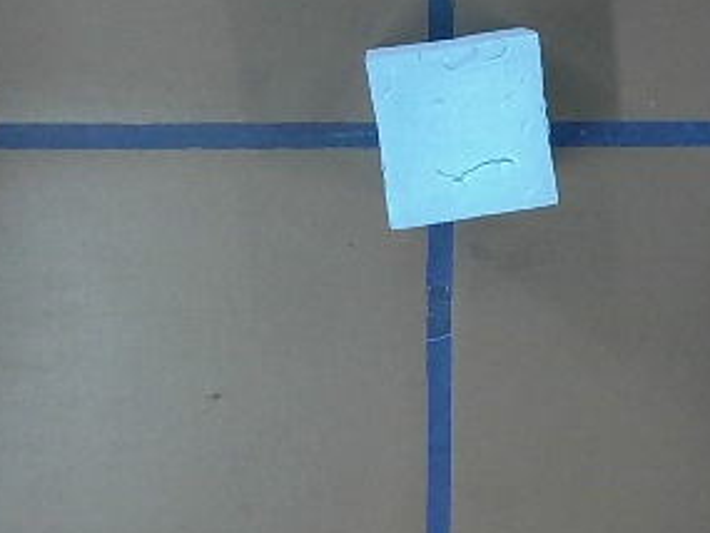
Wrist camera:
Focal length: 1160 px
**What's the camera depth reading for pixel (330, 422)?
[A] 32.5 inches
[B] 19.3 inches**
[B] 19.3 inches

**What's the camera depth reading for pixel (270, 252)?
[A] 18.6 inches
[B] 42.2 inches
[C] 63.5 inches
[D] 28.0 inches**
[A] 18.6 inches

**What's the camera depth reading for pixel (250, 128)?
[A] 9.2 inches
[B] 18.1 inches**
[B] 18.1 inches

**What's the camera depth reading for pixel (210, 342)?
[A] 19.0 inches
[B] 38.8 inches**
[A] 19.0 inches

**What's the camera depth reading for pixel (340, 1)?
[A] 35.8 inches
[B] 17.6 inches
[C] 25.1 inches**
[B] 17.6 inches

